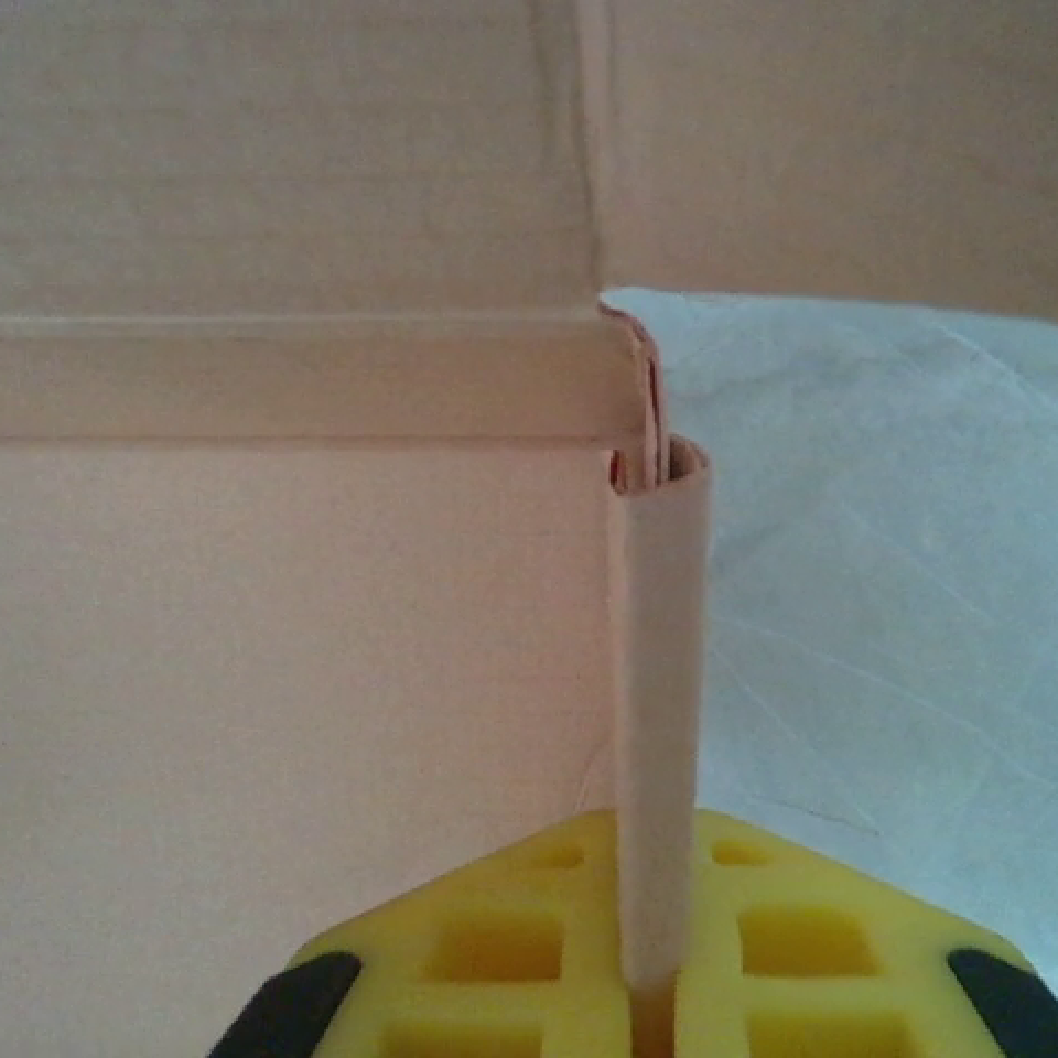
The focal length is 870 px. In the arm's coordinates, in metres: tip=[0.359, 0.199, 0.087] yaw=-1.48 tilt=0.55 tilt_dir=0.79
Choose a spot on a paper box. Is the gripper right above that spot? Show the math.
Paper box: pixel (241, 682)
Going straight down, the gripper lands at: (791, 700)
Gap right in the image ≈ -0.048 m
Gap up in the image ≈ 0.016 m
Image right, in the arm's axes = (cos(yaw), sin(yaw)) = (cos(-1.48), sin(-1.48)) = (0.091, -0.996)
Image up, in the arm's axes = (-sin(yaw), cos(yaw)) = (0.996, 0.091)
Move = gap right * image right + gap up * image up = -0.048 * (0.091, -0.996) + 0.016 * (0.996, 0.091) = (0.012, 0.049) m
Target = tip + move = (0.359, 0.199) + (0.012, 0.049) = (0.371, 0.248) m
Length of the move = sqrt(0.012^2 + 0.049^2) = 0.050 m
Lined up (within 0.02 m)? 0.050 >= 0.02, so no
